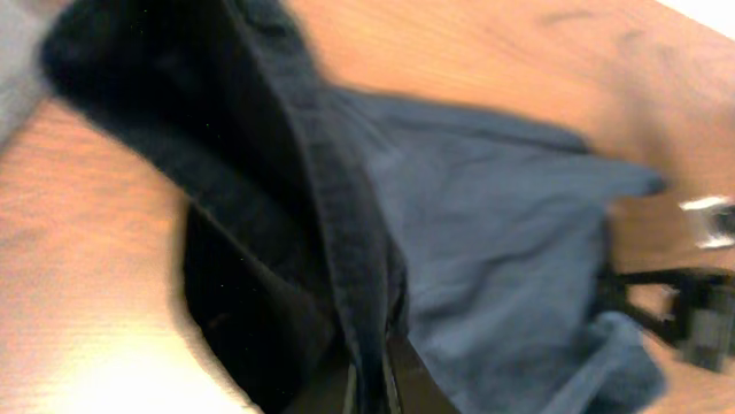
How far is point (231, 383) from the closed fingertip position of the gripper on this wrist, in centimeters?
17.1

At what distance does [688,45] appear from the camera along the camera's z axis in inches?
20.18

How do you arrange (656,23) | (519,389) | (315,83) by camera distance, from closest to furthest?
(315,83), (519,389), (656,23)

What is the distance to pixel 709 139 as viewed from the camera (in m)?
0.508

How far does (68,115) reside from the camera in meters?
0.211

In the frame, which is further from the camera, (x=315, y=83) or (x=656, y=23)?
(x=656, y=23)

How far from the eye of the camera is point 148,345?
21.4 centimetres

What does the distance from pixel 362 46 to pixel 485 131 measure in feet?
0.423

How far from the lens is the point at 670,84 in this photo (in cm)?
48.2

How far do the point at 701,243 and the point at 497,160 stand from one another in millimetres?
170

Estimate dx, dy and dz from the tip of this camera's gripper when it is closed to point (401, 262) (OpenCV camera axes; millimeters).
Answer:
(24, 7, 181)

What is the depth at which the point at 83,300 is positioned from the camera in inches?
8.01

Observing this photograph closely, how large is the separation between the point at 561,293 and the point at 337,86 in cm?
26.8

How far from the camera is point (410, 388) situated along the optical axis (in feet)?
0.206

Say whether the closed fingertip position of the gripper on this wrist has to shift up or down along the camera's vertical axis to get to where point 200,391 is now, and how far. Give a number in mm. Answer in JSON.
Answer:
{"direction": "down", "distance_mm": 77}

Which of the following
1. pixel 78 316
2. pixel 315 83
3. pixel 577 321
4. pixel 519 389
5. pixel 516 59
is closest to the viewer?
pixel 78 316

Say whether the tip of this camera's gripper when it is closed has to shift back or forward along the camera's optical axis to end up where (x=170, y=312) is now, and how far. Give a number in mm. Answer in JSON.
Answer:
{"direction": "forward", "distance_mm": 125}

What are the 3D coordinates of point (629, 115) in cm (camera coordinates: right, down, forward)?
(30.7, -10.8, 43.7)

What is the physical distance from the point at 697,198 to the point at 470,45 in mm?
382

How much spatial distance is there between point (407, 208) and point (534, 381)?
0.178 metres

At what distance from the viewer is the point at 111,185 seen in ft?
0.707

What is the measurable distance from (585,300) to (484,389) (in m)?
0.141

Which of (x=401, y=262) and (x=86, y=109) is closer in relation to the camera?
(x=86, y=109)

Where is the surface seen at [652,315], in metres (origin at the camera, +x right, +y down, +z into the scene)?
(0.245, 0.094, 0.320)

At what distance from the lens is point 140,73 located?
221 millimetres

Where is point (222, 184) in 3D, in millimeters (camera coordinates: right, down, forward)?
(-88, -13, 221)

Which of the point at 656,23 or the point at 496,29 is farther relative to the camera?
the point at 656,23
